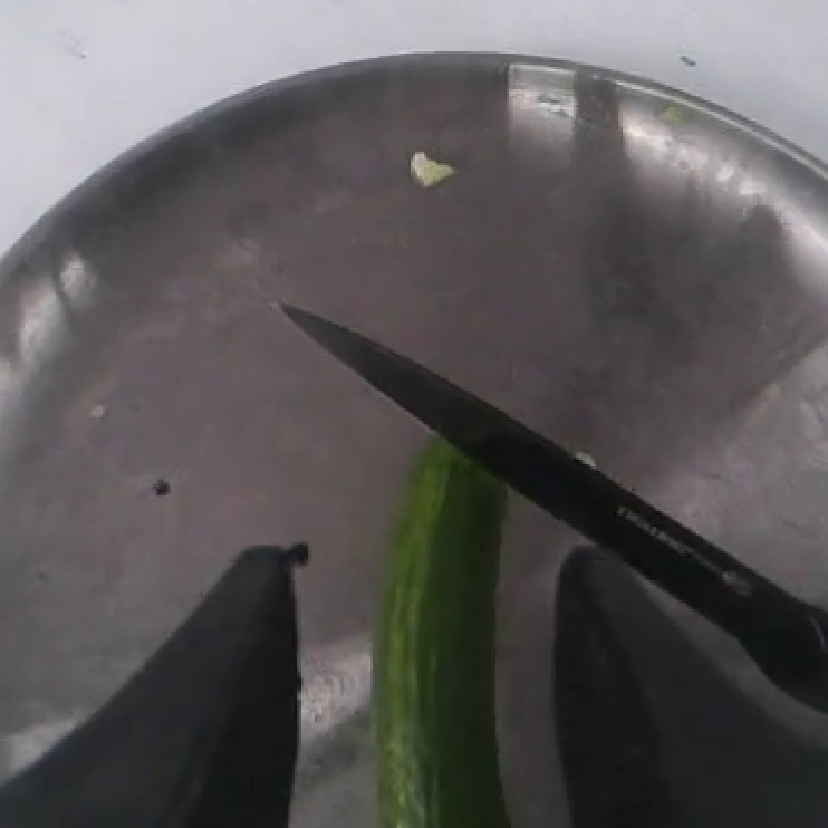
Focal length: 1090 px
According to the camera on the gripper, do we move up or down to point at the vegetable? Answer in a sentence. That's a move down.
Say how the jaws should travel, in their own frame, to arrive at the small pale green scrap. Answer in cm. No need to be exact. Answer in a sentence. Head 0 centimeters right, 1 centimeter up and 17 centimeters forward.
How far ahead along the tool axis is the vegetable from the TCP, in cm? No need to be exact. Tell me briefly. Something like 7 centimeters.
